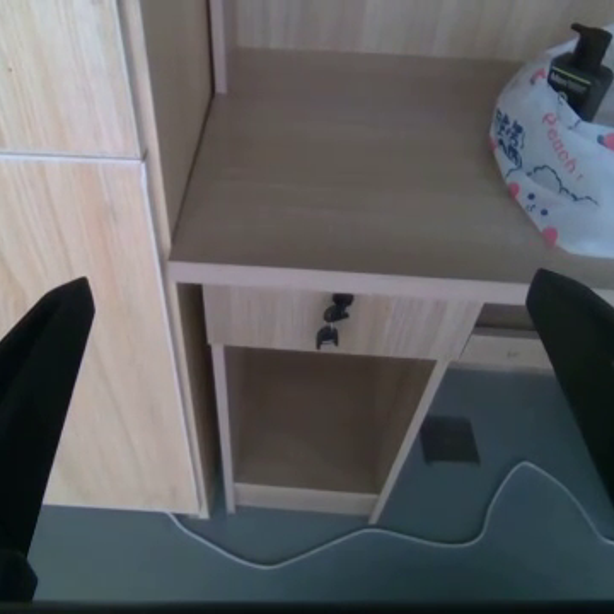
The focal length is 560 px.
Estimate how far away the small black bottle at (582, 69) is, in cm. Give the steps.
Actual size ≈ 6.0 cm
Endpoints: (557, 56), (610, 83)
Apparent size = √((610 - 557)² + (83 - 56)²) = 59 px
Distance from the camera = focal length · actual size / apparent size = 560 · 6.0 / 59 = 56.9 cm
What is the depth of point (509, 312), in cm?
59.1
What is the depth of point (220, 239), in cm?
53.5
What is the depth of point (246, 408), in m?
1.028
